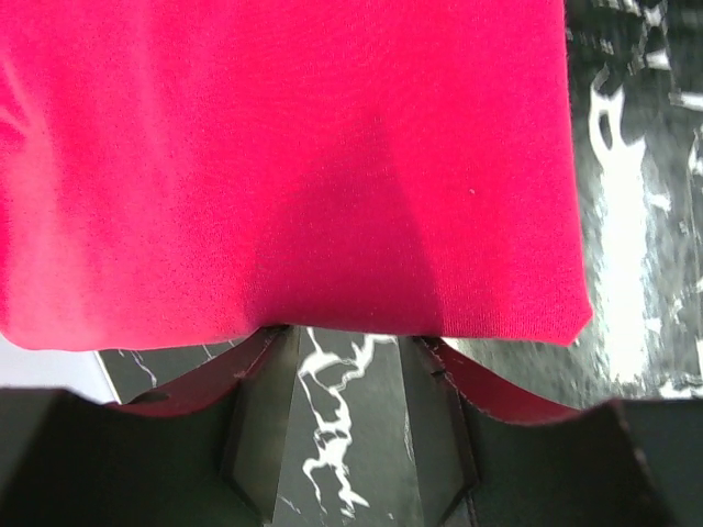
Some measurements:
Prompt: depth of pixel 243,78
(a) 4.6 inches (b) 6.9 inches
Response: (a)

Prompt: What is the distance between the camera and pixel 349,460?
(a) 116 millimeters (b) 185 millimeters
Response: (b)

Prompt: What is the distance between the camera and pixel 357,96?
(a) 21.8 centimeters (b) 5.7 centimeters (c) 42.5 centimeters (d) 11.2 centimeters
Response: (d)

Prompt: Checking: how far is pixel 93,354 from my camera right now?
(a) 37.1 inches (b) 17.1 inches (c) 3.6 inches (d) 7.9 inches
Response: (d)

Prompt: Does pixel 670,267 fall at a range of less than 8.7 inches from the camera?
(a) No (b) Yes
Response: (b)

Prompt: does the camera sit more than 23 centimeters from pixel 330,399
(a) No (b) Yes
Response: (a)

